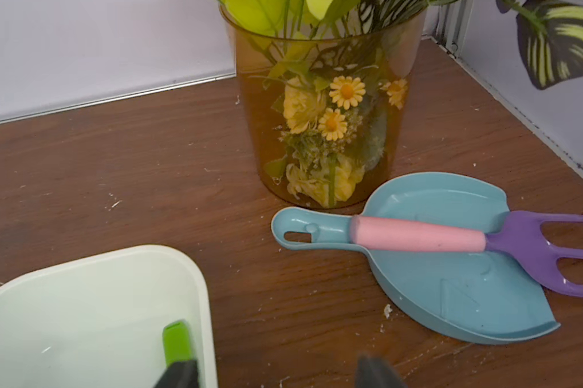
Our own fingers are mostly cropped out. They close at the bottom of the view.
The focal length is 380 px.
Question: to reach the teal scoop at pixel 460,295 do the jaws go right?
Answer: Yes.

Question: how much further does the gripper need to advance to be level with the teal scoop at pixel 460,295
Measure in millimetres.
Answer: Around 161 mm.

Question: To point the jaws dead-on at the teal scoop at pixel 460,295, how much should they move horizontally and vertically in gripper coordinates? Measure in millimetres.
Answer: Right 151 mm; down 128 mm.

